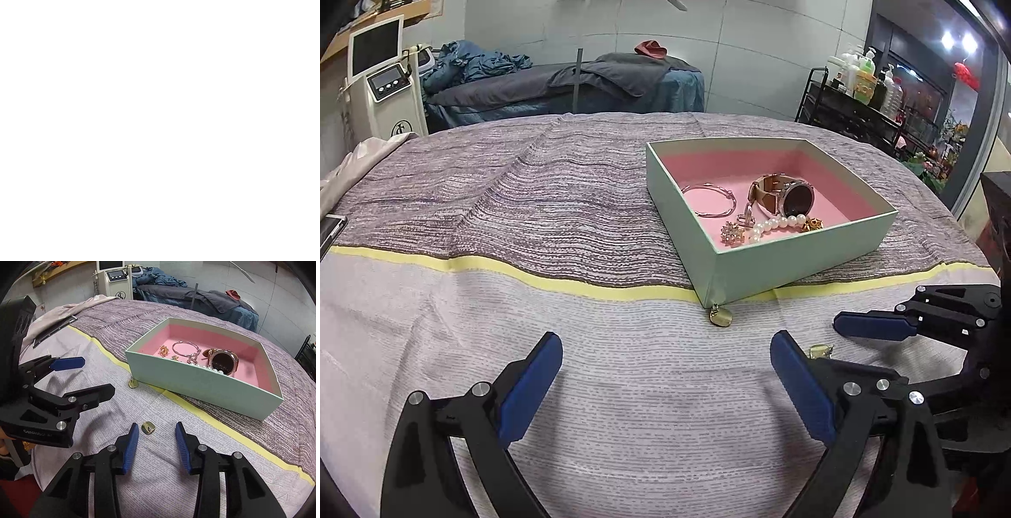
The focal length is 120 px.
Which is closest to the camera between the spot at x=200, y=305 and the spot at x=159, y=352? I'd say the spot at x=159, y=352.
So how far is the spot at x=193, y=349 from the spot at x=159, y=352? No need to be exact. About 7 cm apart.
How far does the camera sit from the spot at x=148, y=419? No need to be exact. Depth: 13 cm.
